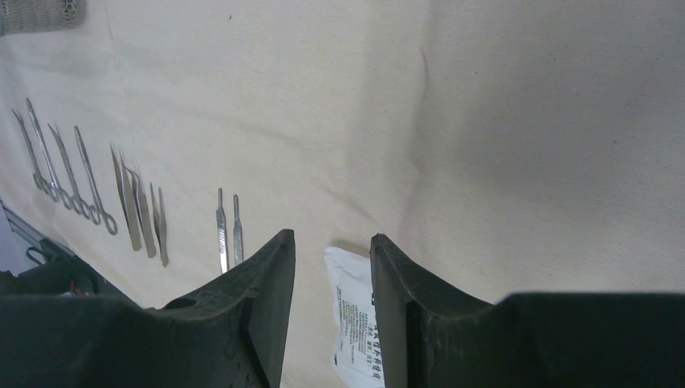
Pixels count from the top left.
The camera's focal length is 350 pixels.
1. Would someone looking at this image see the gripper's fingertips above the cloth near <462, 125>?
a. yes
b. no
b
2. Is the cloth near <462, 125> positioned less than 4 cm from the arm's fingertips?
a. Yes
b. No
b
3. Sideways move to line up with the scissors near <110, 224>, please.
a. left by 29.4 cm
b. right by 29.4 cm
a
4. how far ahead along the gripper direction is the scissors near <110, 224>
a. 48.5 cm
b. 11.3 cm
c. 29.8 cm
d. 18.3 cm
d
